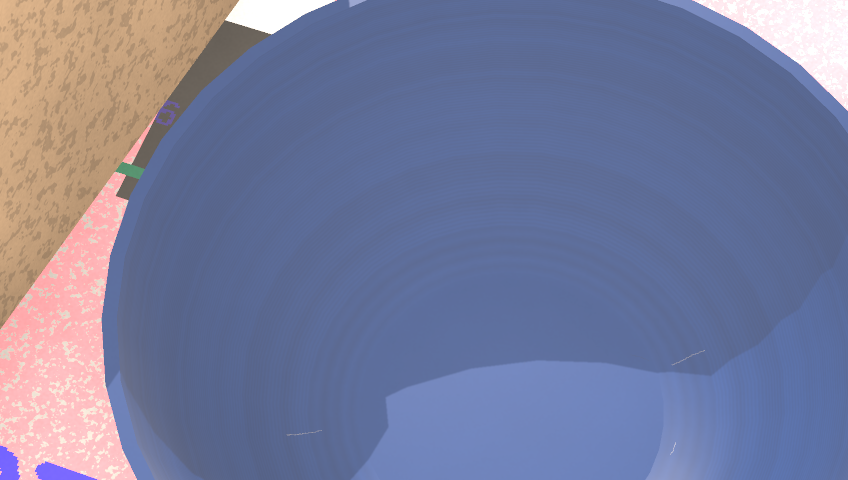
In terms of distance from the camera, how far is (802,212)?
441mm

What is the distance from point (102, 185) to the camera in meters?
0.483

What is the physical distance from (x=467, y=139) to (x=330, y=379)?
0.205ft

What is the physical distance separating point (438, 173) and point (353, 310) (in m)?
0.037

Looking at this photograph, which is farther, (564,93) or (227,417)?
(564,93)

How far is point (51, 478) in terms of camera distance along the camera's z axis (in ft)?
1.472

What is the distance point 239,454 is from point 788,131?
13.4cm

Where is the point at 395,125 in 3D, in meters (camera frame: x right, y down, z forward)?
(-0.006, -0.026, 0.462)

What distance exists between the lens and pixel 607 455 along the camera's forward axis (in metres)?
0.445

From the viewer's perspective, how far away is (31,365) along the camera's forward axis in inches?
18.19

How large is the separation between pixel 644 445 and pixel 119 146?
0.140 m

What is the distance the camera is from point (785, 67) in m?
0.432

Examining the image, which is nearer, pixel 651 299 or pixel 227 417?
pixel 227 417

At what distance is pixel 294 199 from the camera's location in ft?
1.493

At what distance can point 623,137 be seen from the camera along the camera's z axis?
0.462 meters

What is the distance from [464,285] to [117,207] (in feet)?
0.275

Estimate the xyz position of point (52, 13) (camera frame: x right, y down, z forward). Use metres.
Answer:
(-0.076, -0.046, 0.423)

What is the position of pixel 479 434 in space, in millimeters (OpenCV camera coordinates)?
(12, 42, 448)

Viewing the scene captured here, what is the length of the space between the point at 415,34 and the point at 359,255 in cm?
5.1

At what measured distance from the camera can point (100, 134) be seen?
47.0 centimetres
